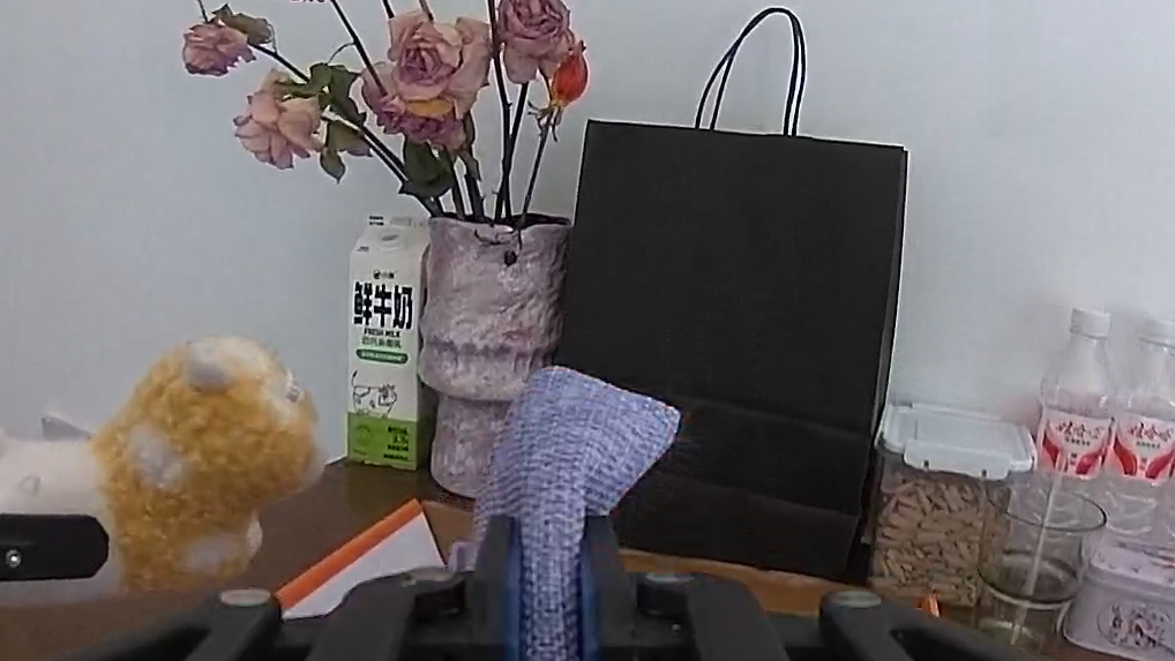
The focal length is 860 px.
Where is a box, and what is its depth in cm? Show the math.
Position in the image: (387, 408)
Opposite edges: (389, 216), (389, 466)
Size in the image = 466 − 216 = 250 px
Real size ≈ 23.5 cm
Depth = focal length × real size / size in the image = 860 × 23.5 / 250 = 80.8 cm
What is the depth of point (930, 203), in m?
0.636
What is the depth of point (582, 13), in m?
0.748
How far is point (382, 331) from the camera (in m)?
0.777
